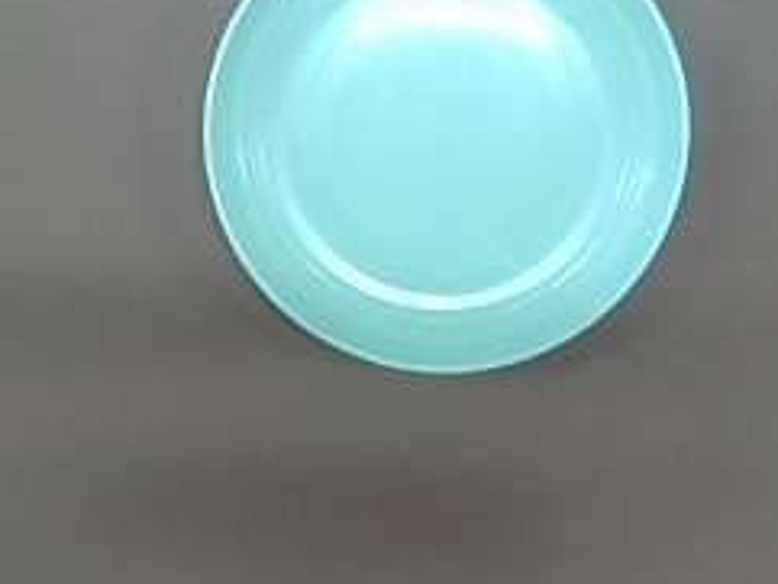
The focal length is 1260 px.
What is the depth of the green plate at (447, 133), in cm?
51.4
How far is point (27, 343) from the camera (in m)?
0.546
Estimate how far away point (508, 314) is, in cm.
53.0
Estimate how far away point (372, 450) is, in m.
0.552
